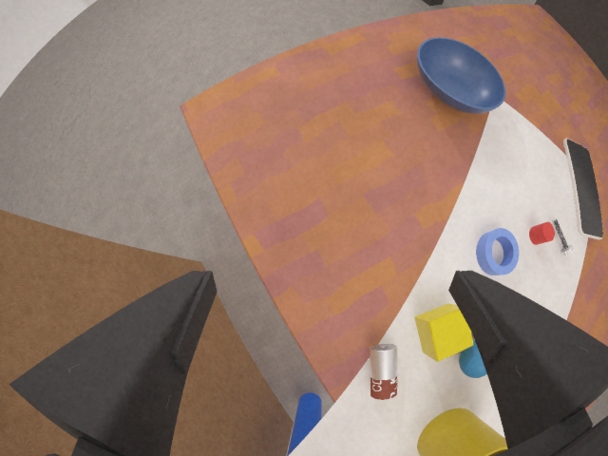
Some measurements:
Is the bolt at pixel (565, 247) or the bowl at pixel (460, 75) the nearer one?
the bolt
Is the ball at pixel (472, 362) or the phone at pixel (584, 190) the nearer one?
the ball
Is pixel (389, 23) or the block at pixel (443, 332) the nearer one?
the block at pixel (443, 332)
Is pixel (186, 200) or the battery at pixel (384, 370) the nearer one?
the battery at pixel (384, 370)
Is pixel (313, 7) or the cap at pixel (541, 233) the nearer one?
the cap at pixel (541, 233)
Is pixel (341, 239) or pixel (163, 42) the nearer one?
pixel (341, 239)
